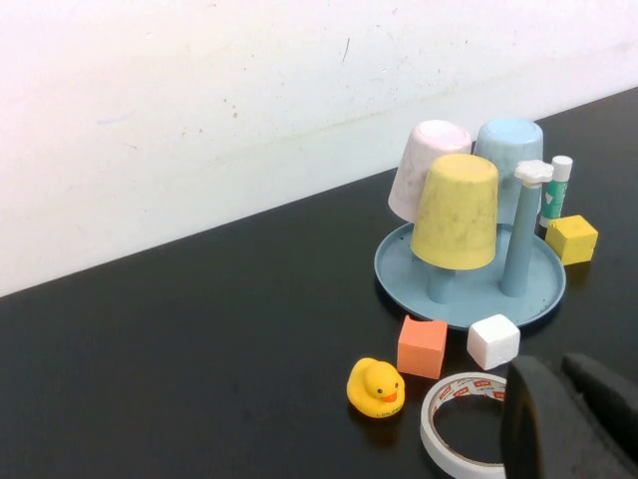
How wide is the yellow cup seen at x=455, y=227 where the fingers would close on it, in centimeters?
Probably around 6.8 cm.
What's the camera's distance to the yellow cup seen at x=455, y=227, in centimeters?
Approximately 53.1 cm.
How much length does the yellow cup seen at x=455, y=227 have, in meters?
0.102 m.
